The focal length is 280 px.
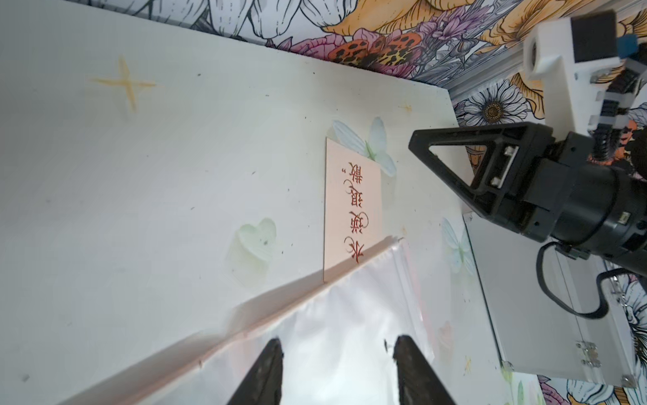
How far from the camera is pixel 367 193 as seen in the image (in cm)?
33.3

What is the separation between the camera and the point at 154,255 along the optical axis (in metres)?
0.187

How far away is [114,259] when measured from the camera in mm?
173

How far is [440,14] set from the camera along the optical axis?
33.2 cm

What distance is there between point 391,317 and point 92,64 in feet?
1.067

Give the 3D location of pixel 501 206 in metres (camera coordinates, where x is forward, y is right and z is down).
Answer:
(0.183, 0.122, 0.002)

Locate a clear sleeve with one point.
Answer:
(342, 327)

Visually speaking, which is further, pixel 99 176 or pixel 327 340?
pixel 327 340

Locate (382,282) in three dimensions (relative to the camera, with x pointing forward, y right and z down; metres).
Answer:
(0.314, 0.067, 0.084)

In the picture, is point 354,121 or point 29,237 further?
point 354,121

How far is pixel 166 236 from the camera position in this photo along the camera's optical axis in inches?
7.60

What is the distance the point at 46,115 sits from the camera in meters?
0.169

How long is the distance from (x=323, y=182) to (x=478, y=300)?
0.355m

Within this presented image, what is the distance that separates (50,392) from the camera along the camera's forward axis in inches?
5.80

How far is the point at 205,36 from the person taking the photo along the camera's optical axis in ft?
0.802

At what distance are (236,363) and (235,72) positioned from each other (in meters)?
0.220

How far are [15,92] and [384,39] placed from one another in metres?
0.342

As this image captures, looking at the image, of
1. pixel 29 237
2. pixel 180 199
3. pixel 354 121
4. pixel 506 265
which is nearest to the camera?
pixel 29 237
